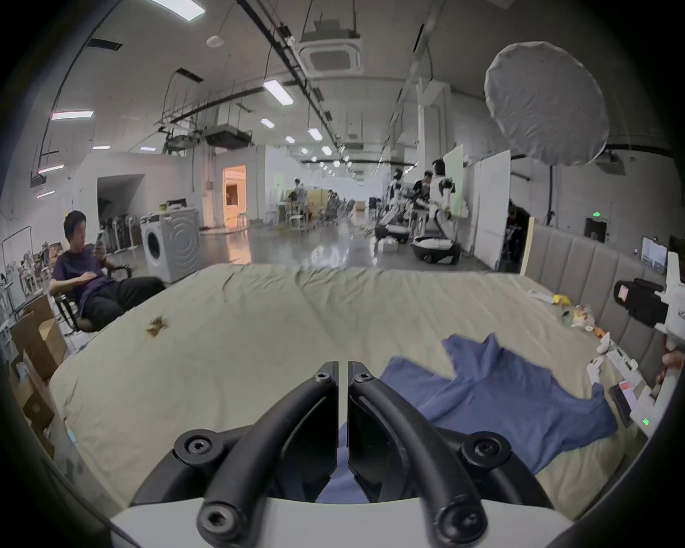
What is the depth value of pixel 468,121? -> It's roughly 4.49 m from the lens.
From the camera's point of view, is pixel 185,281 more than 0.34 m away? Answer yes or no. -> yes
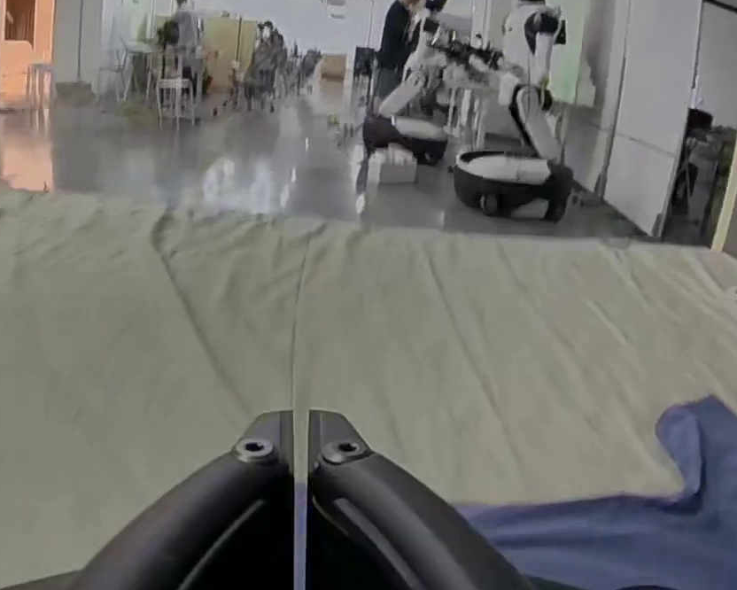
What is the depth value of pixel 80,229? -> It's roughly 0.79 m from the lens.
From the camera's point of view, is pixel 714,317 more than 2 m away? Answer yes or no. -> no
